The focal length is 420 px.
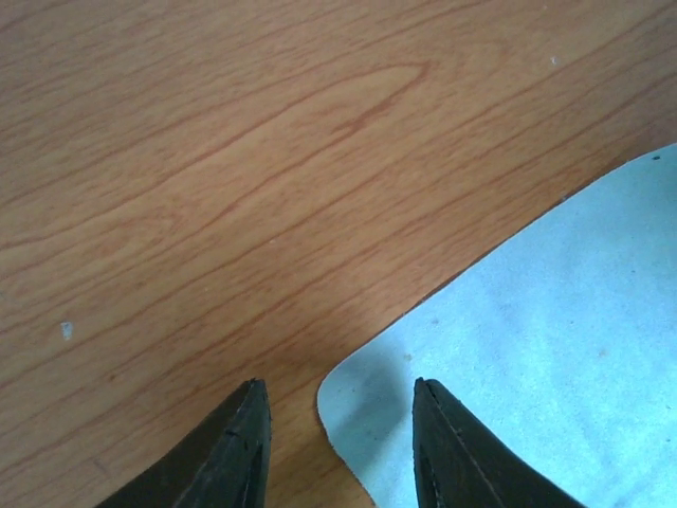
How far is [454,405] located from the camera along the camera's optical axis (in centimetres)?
7.6

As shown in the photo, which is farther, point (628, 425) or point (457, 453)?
point (628, 425)

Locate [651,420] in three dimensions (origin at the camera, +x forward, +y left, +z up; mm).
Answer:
(111, -86, -45)

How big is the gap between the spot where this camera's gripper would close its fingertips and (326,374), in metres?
0.009

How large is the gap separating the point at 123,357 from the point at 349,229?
0.061 m

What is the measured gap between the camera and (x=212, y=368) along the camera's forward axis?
9.7 cm

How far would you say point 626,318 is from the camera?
11.2 cm

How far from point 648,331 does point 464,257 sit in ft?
0.186

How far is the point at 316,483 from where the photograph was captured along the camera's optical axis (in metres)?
0.099

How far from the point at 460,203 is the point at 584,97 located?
48mm

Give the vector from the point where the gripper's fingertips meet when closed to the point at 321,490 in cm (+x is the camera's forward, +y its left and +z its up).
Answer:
(0.4, 0.5, -2.2)

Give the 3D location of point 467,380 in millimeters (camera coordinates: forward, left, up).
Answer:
(105, -34, -32)

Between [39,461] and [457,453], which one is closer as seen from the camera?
[457,453]

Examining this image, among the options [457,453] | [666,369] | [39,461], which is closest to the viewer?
[457,453]

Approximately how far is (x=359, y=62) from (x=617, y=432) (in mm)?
119

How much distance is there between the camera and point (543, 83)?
0.371 ft

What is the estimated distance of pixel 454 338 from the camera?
0.105m

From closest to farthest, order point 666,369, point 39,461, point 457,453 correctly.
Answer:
point 457,453, point 39,461, point 666,369

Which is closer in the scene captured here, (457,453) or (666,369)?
(457,453)

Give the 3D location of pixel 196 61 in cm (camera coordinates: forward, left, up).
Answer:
(10.0, 3.4, 4.7)

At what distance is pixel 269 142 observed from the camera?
0.334ft

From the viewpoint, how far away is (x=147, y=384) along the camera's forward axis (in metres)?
0.095

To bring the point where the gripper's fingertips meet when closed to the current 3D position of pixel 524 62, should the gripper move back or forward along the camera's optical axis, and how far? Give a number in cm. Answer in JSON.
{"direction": "forward", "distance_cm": 1.8}

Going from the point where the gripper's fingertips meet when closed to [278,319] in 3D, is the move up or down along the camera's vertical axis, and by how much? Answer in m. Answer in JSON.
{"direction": "up", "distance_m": 0.020}

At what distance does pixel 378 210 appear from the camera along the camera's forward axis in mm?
105

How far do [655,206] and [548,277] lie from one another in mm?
39

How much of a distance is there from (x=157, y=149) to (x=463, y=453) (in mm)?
90
